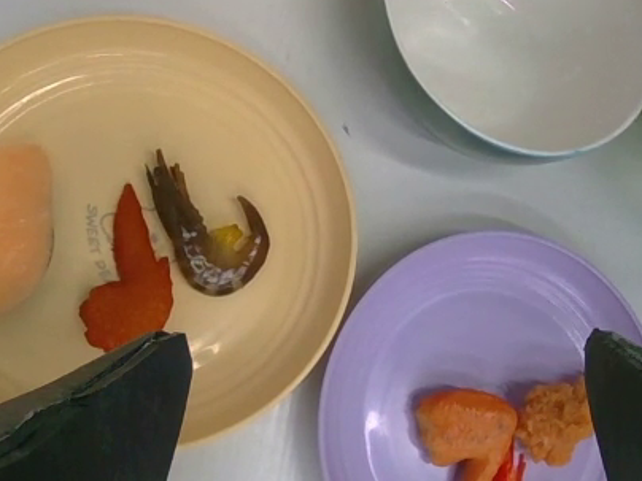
Q: Please tell me the depth of pixel x=539, y=377 as seen from the camera.
(1) 9.0 inches
(2) 14.7 inches
(3) 24.1 inches
A: (2)
Q: Looking at this photo, what's the depth of pixel x=636, y=46?
(1) 7.7 inches
(2) 13.9 inches
A: (2)
Q: What depth does the camera see pixel x=140, y=19 at?
(1) 24.9 inches
(2) 47.3 inches
(3) 6.9 inches
(4) 13.2 inches
A: (4)
